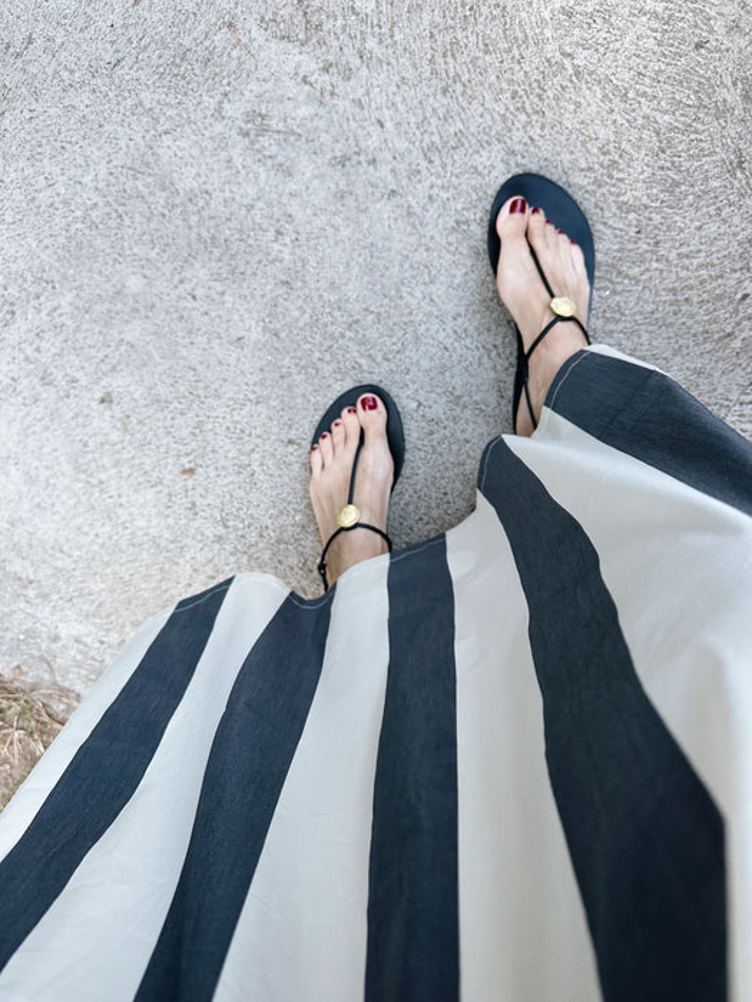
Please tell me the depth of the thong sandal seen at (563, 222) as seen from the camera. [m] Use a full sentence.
The distance from the camera to the thong sandal seen at (563, 222) is 0.720 m.

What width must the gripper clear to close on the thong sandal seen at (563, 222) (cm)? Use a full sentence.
The thong sandal seen at (563, 222) is roughly 9.1 cm across.

